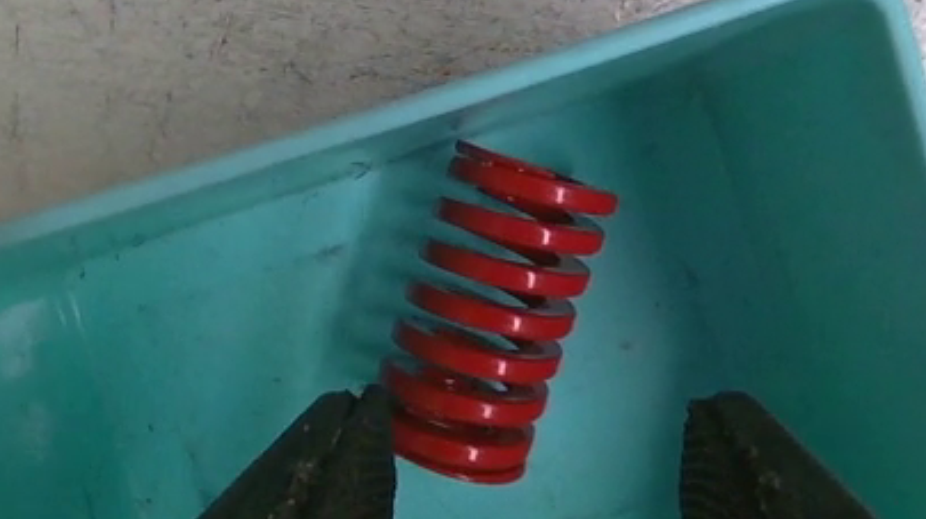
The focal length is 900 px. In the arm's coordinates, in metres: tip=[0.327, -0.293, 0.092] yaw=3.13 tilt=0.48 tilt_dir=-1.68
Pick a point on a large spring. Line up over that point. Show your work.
Large spring: at (499, 314)
Going straight down, the gripper lands at: (537, 351)
Gap right in the image: about -0.006 m
Gap up in the image: about 0.007 m
Image right, in the arm's axes = (cos(yaw), sin(yaw)) = (cos(3.13), sin(3.13)) = (-1.000, 0.012)
Image up, in the arm's axes = (-sin(yaw), cos(yaw)) = (-0.012, -1.000)
Move = gap right * image right + gap up * image up = -0.006 * (-1.000, 0.012) + 0.007 * (-0.012, -1.000) = (0.006, -0.007) m
New position = tip + move = (0.327, -0.293) + (0.006, -0.007) = (0.333, -0.300) m
Distance to move = sqrt(0.006^2 + (-0.007)^2) = 0.009 m
Lined up already (within 0.02 m)? 0.009 < 0.02, so yes
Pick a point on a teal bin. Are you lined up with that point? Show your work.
Teal bin: at (872, 236)
Going straight down, the gripper lands at: (537, 351)
Gap right in the image: about 0.046 m
Gap up in the image: about 0.021 m
Image right, in the arm's axes = (cos(yaw), sin(yaw)) = (cos(3.13), sin(3.13)) = (-1.000, 0.012)
Image up, in the arm's axes = (-sin(yaw), cos(yaw)) = (-0.012, -1.000)
Move = gap right * image right + gap up * image up = 0.046 * (-1.000, 0.012) + 0.021 * (-0.012, -1.000) = (-0.046, -0.020) m
New position = tip + move = (0.327, -0.293) + (-0.046, -0.020) = (0.281, -0.313) m
Distance to move = sqrt((-0.046)^2 + (-0.020)^2) = 0.050 m
Lined up (within 0.02 m)? 0.050 >= 0.02, so no
